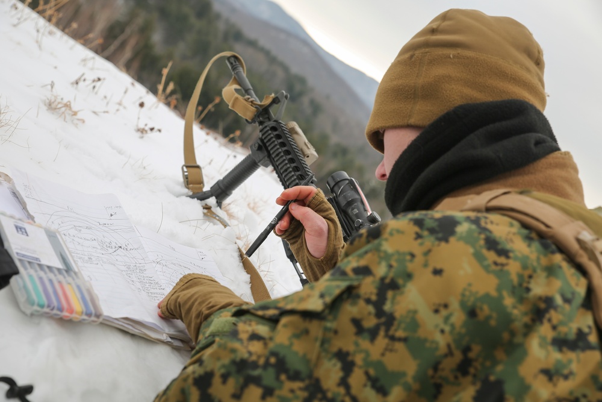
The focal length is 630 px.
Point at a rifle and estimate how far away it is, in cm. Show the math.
Position in the image: (285, 161)
Edges: (217, 56), (356, 232)
Span in pixels = √((356 - 217)² + (232 - 56)²) = 224 px
Real span ≈ 37.9 cm
Distance from the camera = focal length · real span / span in pixels = 630 · 37.9 / 224 = 106.6 cm
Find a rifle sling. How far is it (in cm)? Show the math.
Position in the image: (196, 169)
Edges: (209, 62), (256, 301)
Span in pixels = √((256 - 209)² + (301 - 62)²) = 244 px
Real span ≈ 43.6 cm
Distance from the camera = focal length · real span / span in pixels = 630 · 43.6 / 244 = 112.6 cm
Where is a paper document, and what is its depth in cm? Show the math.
Position in the image: (115, 253)
Edges: (16, 170), (188, 336)
Span in pixels = √((188 - 16)² + (336 - 170)²) = 239 px
Real span ≈ 30.0 cm
Distance from the camera = focal length · real span / span in pixels = 630 · 30.0 / 239 = 79.1 cm
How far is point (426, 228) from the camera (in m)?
0.549
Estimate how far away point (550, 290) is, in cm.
52.1
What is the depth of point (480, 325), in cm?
51.8
